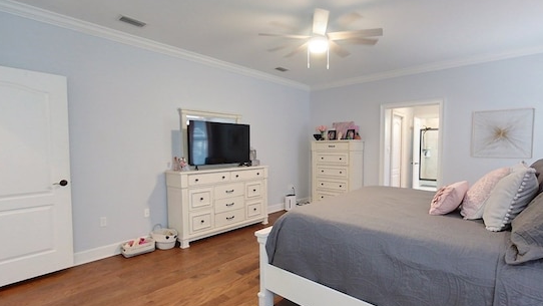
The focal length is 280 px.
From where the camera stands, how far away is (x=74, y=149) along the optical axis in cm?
305

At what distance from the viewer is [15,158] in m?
2.63

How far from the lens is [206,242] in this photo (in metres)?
3.68

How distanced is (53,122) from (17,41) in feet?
2.62

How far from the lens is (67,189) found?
290 centimetres

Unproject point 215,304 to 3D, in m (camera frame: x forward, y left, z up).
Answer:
(2.22, 0.45, -1.23)

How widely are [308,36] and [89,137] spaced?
259 cm

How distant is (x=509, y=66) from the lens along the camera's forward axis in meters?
3.72

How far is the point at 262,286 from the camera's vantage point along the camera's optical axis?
2086 mm

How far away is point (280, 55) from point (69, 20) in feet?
7.89

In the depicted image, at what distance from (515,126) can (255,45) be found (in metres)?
3.71

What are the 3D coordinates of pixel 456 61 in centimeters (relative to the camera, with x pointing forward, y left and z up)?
(410, -279, 137)

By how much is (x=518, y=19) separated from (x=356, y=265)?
307cm

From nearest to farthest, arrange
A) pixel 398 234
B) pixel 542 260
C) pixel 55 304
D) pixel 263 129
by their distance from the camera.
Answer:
pixel 542 260
pixel 398 234
pixel 55 304
pixel 263 129

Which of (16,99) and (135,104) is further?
(135,104)

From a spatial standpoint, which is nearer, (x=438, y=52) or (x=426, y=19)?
(x=426, y=19)

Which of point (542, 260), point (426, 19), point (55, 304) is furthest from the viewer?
point (426, 19)

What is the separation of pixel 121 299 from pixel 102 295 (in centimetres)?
21

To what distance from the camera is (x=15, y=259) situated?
2.61m

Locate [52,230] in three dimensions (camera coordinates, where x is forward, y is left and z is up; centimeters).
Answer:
(281, 216, -77)

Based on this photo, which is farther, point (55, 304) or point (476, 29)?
point (476, 29)

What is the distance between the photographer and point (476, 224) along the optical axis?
1.64 meters

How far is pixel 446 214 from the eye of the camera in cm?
189
